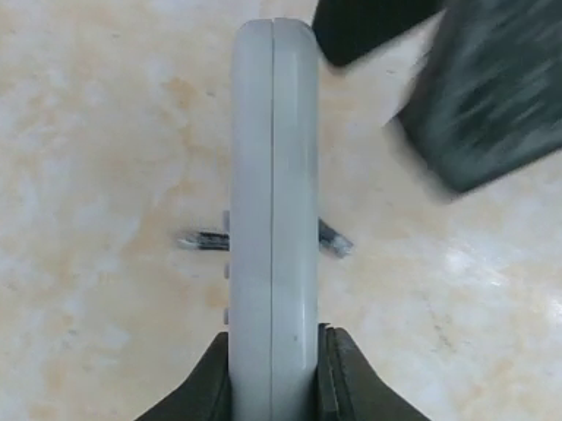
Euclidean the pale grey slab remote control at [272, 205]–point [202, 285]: 0.218 m
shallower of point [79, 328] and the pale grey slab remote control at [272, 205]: the pale grey slab remote control at [272, 205]
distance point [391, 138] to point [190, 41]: 0.122 m
